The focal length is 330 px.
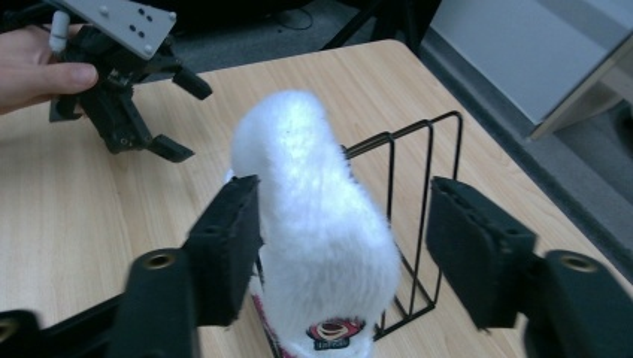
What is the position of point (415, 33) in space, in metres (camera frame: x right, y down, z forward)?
(0.414, -0.603, 1.341)

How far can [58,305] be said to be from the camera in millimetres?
276

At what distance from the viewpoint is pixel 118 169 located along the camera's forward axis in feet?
1.176

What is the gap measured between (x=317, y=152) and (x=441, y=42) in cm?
169.1

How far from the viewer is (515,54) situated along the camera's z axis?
1.286 metres

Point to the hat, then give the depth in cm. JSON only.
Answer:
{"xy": [299, 149], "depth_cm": 14.1}

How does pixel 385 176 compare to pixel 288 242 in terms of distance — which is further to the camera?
pixel 385 176

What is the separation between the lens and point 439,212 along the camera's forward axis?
0.090m

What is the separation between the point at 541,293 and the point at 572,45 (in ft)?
4.684

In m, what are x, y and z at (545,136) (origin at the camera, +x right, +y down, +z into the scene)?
(0.980, -0.180, 1.375)

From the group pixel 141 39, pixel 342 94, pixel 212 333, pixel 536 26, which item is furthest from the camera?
pixel 536 26

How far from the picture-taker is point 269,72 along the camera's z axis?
1.581 ft

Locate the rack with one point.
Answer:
(424, 170)

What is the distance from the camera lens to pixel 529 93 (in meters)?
1.289

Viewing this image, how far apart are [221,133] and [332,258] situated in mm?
308

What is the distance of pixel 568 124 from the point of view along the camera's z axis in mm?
1400

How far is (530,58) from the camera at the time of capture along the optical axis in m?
1.243

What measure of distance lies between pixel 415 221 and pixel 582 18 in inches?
46.64

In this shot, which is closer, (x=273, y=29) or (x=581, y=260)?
(x=581, y=260)
